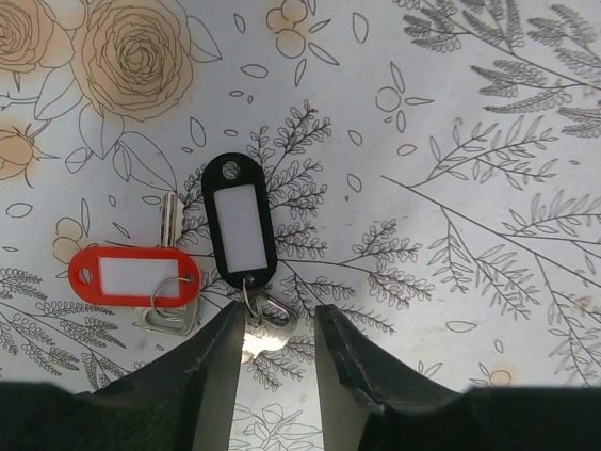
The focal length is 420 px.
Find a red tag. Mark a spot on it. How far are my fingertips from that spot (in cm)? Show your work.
Where the fingertips would meet: pixel (276, 313), depth ≈ 14.9 cm
Red tag: pixel (108, 276), depth ≈ 15.1 cm
Ahead = object depth - fingertip depth = 15.1 - 14.9 = 0.2 cm
Right of the fingertips ≈ -6.2 cm
Down from the fingertips ≈ -1.3 cm
Total distance = √(ahead² + right² + down²) = √(0.2² + (-6.2)² + (-1.3)²) = 6.3 cm
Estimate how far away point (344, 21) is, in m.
0.131
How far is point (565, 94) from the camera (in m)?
0.136
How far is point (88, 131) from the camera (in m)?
0.140
